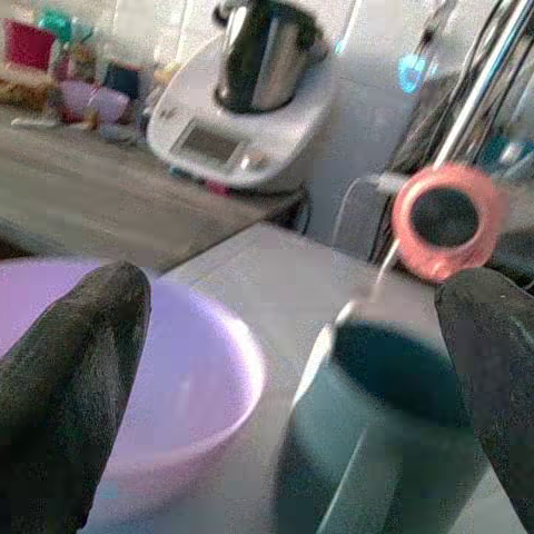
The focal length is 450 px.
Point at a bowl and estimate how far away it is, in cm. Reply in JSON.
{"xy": [199, 383], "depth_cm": 23.2}
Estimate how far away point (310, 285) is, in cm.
50.4
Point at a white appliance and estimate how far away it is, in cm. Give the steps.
Position in the image: (244, 150)
Edge pixels: (159, 102), (319, 126)
Span in the image = √((319 - 159)² + (126 - 102)²) = 162 px
True span ≈ 29.7 cm
Depth = focal length · true span / span in the image = 450 · 29.7 / 162 = 82.5 cm
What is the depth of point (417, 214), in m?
0.58
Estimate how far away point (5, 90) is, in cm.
87.4
